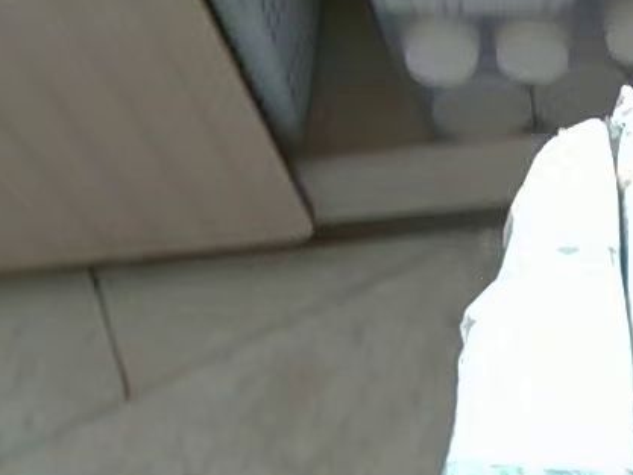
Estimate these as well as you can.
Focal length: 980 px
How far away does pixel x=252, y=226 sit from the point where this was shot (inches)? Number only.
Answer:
33.3
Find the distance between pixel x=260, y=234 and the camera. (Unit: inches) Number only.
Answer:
33.7
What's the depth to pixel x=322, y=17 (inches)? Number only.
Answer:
35.8
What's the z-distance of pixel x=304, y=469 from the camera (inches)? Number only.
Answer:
31.5
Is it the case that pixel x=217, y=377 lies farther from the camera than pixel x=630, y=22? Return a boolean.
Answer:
true
